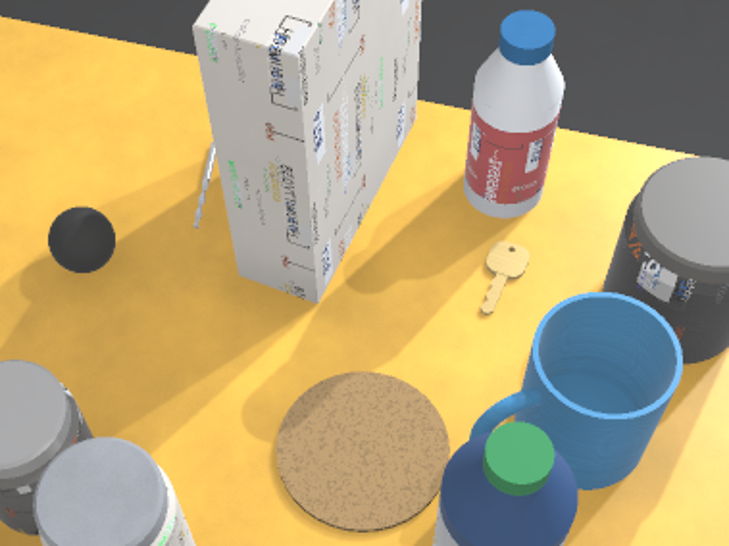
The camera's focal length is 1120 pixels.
- the spot at pixel (462, 521) camera distance (mm): 517
- more distant: the key at (502, 270) or the bottle at (502, 521): key
- the spot at pixel (703, 12) distance from viewpoint (mm): 1944
- nearest pick (the spot at pixel (501, 508), the spot at pixel (587, 237)): spot at pixel (501, 508)
- the spot at pixel (145, 214) depth from viewpoint (mm): 749
